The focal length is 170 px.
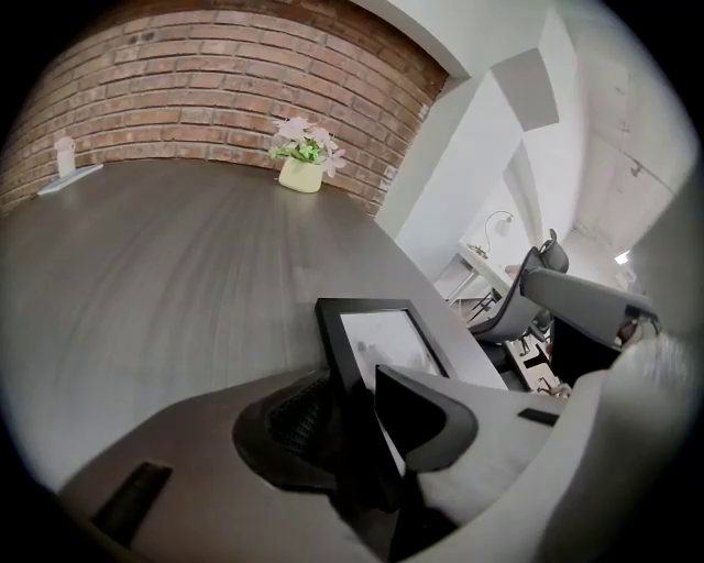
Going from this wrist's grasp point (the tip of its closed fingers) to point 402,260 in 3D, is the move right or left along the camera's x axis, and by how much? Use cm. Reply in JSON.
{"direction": "right", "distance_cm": 8.7}

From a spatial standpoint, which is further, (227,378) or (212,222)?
(212,222)

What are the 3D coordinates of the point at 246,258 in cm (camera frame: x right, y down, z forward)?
(-11.0, -2.4, 15.4)

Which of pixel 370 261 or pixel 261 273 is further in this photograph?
pixel 370 261

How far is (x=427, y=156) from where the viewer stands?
0.514 m

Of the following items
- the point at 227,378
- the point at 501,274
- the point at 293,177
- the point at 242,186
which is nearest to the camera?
the point at 227,378

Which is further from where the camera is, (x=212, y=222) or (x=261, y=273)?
(x=212, y=222)

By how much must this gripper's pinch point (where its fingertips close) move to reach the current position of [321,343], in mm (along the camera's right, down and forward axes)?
(-32, -6, 13)

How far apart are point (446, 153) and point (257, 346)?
28.81 inches

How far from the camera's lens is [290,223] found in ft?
0.804

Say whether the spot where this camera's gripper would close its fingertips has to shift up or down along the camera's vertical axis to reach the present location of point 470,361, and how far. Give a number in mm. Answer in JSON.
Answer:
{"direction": "down", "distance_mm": 46}

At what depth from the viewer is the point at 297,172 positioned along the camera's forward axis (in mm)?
362

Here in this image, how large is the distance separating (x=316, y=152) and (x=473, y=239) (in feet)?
4.634

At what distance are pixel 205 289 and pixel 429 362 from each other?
20.7cm

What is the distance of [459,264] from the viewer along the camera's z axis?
1.205m

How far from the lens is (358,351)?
0.404 feet

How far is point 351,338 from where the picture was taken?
130 mm

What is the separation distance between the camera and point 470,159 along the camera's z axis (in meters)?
0.489

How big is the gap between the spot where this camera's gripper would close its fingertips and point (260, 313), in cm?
8.6

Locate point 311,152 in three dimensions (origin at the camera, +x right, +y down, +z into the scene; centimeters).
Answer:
(-9.5, -30.0, 31.8)

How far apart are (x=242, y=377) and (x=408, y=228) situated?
701 millimetres

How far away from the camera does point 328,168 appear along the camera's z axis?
1.092 feet

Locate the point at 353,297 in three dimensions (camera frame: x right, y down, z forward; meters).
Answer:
(0.000, 0.016, 0.177)

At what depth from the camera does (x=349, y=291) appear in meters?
0.181

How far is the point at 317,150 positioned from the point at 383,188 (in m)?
0.445

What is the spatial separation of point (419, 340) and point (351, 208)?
0.414 meters

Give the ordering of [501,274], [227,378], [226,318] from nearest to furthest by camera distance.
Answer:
[227,378] → [226,318] → [501,274]
